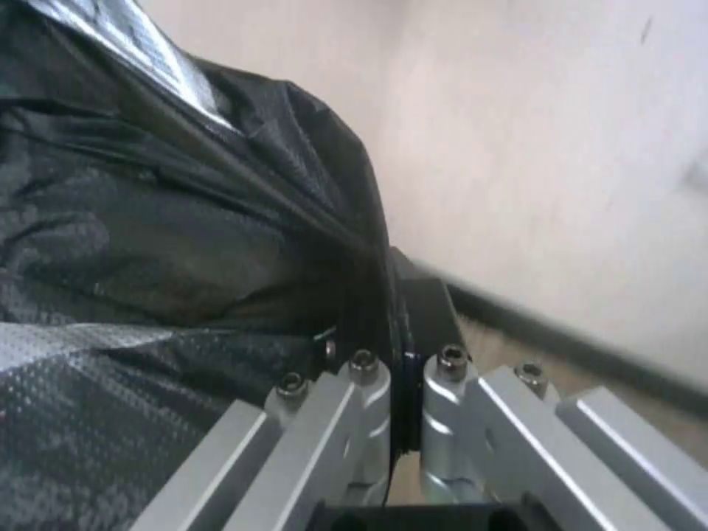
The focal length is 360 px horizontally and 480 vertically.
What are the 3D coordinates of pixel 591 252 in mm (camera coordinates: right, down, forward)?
(315, -12, 474)

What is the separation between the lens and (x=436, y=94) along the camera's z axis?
415 mm

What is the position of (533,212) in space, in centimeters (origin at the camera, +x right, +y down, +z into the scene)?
(23.3, -5.1, 46.6)

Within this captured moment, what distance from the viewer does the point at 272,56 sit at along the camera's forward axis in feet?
1.476

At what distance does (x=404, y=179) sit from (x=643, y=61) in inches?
10.60

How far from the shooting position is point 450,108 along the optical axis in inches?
16.51

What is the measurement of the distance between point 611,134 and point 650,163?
5.1cm

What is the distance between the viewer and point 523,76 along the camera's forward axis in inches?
14.56

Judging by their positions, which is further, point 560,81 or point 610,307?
point 610,307

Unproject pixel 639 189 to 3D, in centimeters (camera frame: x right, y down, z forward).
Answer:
(32.3, -6.5, 40.3)

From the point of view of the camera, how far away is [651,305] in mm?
494

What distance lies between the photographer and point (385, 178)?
0.515 metres

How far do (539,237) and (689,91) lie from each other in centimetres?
19.0

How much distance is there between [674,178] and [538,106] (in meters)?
0.159

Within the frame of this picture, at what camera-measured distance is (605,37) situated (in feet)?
1.067

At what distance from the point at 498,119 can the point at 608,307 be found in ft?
0.965

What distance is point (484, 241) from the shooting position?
1.714ft

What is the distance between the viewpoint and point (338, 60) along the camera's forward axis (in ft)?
1.399

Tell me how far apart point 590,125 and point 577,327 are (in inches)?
11.51

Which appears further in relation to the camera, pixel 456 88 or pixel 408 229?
pixel 408 229
